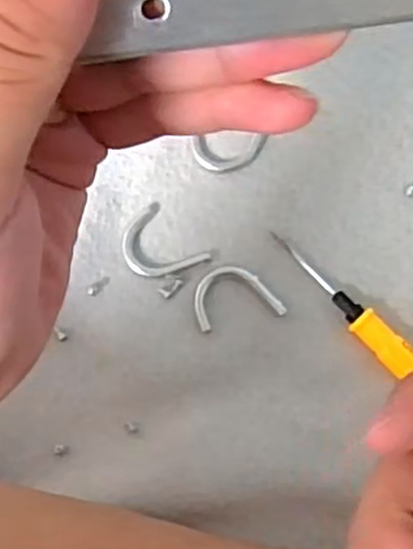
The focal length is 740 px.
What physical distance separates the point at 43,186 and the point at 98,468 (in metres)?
0.219

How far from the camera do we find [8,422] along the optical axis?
0.375 metres

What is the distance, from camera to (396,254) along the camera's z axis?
388mm

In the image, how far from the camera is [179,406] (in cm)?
36.8

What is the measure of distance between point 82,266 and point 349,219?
14.0 cm

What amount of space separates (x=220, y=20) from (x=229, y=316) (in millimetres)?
254

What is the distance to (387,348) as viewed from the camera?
36.6 centimetres

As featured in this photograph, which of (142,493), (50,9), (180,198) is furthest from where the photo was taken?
(180,198)

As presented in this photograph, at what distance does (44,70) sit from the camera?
0.121 m

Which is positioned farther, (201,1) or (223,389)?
(223,389)

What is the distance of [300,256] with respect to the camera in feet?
1.253

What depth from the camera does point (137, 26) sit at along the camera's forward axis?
5.28 inches

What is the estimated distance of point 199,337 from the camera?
1.241ft

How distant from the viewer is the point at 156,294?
15.04 inches

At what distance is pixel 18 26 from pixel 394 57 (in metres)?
0.320

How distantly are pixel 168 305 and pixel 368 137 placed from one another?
136 mm

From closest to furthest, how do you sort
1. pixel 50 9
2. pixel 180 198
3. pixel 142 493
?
pixel 50 9 < pixel 142 493 < pixel 180 198

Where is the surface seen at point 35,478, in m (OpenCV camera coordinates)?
(-0.084, 0.100, 0.365)

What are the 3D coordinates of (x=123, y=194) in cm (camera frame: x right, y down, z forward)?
(-4.5, -4.3, 39.4)

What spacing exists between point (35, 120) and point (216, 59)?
0.135ft

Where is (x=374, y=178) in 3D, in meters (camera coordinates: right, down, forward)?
(0.087, -0.050, 0.390)

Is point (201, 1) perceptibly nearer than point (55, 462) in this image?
Yes

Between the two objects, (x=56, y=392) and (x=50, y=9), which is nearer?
(x=50, y=9)
